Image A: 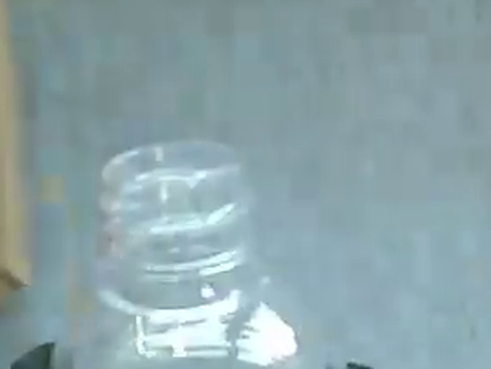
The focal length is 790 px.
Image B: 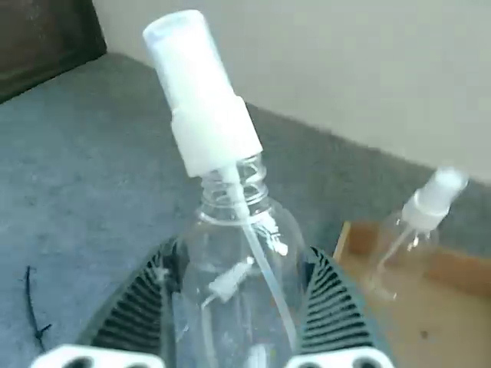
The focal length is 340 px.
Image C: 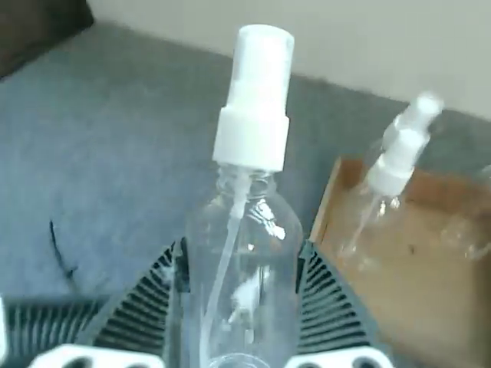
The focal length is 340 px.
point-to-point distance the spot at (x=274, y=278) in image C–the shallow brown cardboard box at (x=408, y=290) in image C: 211 mm
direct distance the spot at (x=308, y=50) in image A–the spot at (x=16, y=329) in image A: 149 mm
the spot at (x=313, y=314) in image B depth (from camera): 89 mm
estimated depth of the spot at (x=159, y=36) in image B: 87 mm
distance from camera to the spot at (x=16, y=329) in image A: 260 mm
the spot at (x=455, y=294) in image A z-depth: 295 mm
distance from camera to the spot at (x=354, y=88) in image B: 409 mm
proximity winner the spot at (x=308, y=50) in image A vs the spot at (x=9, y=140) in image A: The spot at (x=9, y=140) in image A
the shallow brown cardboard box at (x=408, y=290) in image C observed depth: 288 mm
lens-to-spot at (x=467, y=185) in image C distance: 304 mm
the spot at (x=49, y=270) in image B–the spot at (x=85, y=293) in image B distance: 50 mm
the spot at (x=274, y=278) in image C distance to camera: 122 mm
